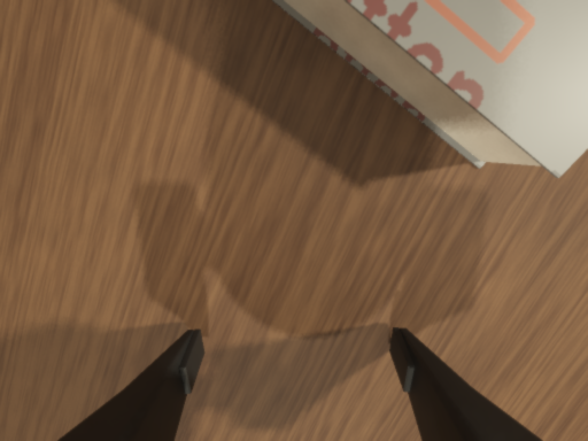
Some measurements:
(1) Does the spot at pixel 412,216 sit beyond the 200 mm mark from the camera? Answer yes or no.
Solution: No
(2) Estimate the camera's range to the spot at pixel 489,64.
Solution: 69 mm
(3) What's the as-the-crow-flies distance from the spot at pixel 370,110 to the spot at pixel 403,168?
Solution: 23 mm
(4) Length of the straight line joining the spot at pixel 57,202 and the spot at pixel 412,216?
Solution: 135 mm
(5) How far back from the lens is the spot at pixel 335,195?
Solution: 113 mm
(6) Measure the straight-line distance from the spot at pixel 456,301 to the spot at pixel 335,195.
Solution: 64 mm
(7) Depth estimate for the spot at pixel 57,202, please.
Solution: 118 mm
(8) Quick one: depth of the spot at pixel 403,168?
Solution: 110 mm
